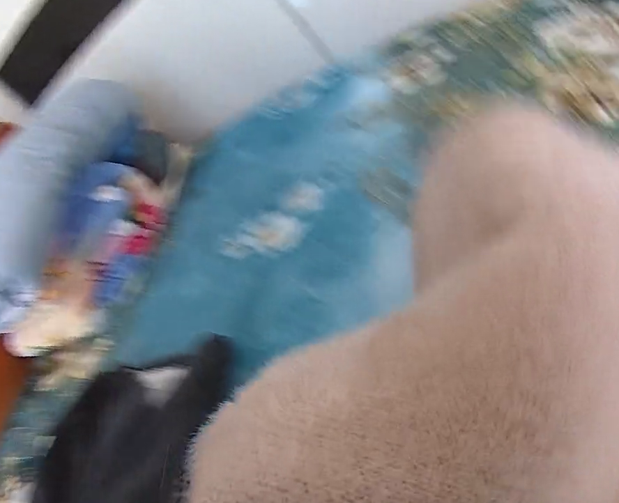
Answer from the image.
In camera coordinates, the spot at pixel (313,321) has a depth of 484 millimetres.
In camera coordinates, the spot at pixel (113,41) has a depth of 1315 millimetres.
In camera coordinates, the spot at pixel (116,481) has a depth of 337 millimetres.
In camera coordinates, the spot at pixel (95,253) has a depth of 881 millimetres.
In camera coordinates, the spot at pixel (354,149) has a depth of 729 millimetres.
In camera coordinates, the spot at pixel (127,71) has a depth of 1394 millimetres.
